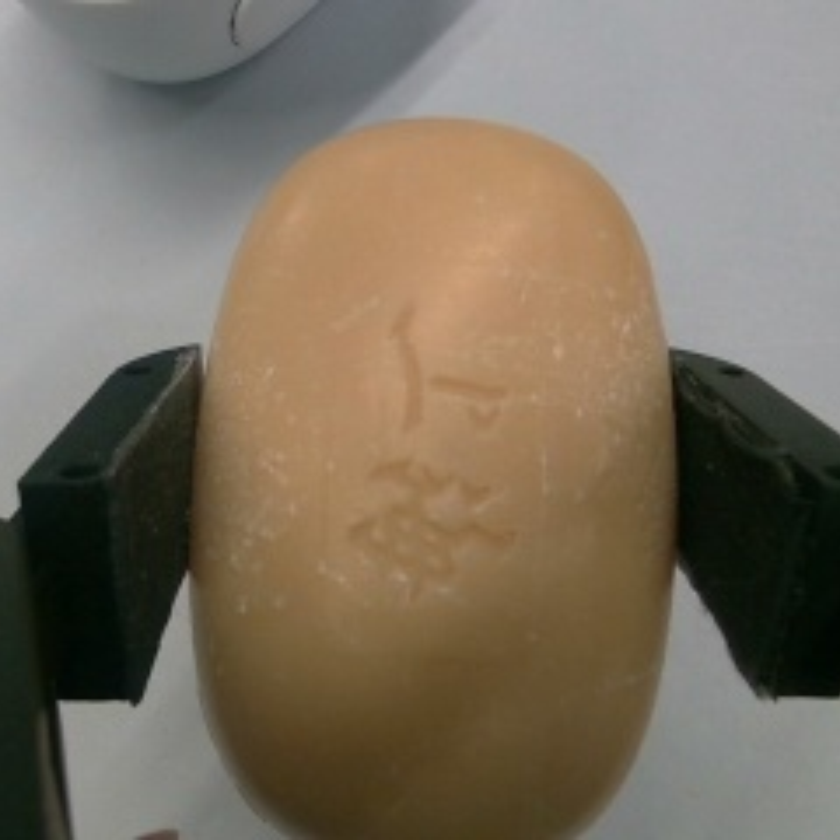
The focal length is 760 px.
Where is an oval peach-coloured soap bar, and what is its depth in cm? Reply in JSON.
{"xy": [435, 495], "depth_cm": 7.6}
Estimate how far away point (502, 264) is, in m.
0.083
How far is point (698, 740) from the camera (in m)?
0.162
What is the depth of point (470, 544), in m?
0.076
